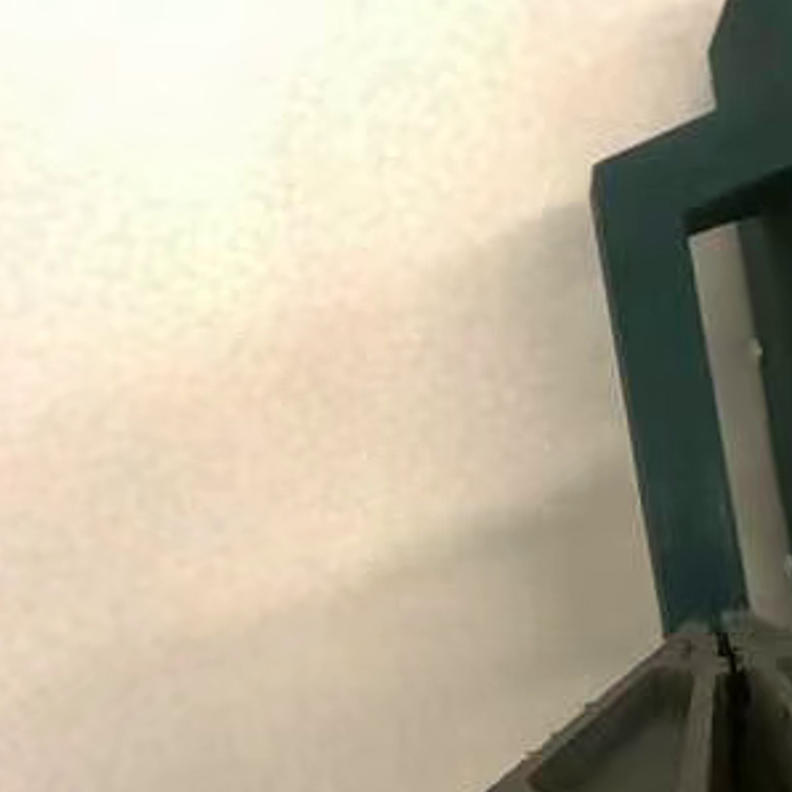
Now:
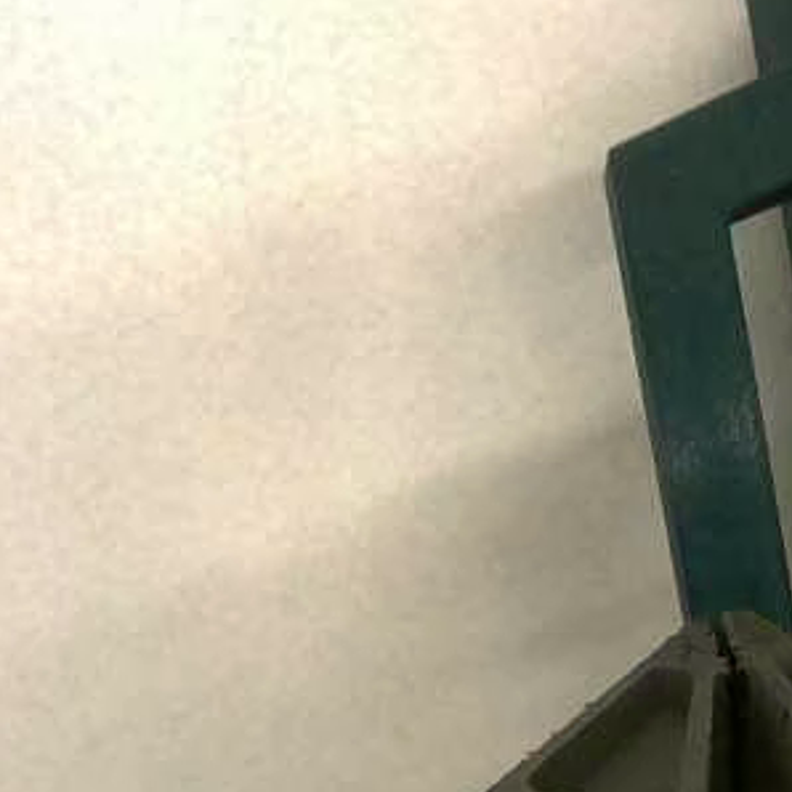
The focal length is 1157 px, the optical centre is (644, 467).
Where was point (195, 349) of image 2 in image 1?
[241, 346]
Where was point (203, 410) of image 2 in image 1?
[246, 398]
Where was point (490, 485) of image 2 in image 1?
[489, 466]
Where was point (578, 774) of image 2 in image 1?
on the gripper
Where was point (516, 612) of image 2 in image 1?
[509, 577]
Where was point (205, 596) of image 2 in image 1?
[242, 558]
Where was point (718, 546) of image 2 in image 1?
[675, 476]
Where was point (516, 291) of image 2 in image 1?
[515, 302]
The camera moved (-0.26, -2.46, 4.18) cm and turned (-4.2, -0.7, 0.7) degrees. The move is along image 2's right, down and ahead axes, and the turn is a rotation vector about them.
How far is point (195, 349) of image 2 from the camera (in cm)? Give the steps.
Same point in image 1: (241, 346)
Lens distortion: small
Without the rotation = (241, 346) rotated by (4.2, 0.7, -0.7) degrees = (251, 265)
Shift in y = 265 - 349 = -84 px
Pixels from centre = 265 - 467 = -202 px
Depth = (focal length · move down - pixels from centre · move ahead) / shift = (1157 · (-2.46) - (-202) · 4.18) / (-84) = (-2846.22 - (-844.36)) / (-84) = -2001.86 / (-84) = 23.8 cm
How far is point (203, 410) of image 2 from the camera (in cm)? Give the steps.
Same point in image 1: (246, 398)
Lens distortion: small
Without the rotation = (246, 398) rotated by (4.2, 0.7, -0.7) degrees = (258, 318)
Shift in y = 318 - 410 = -92 px
Pixels from centre = 318 - 467 = -149 px
Depth = (focal length · move down - pixels from centre · move ahead) / shift = (1157 · (-2.46) - (-149) · 4.18) / (-92) = (-2846.22 - (-622.82)) / (-92) = -2223.4 / (-92) = 24.2 cm
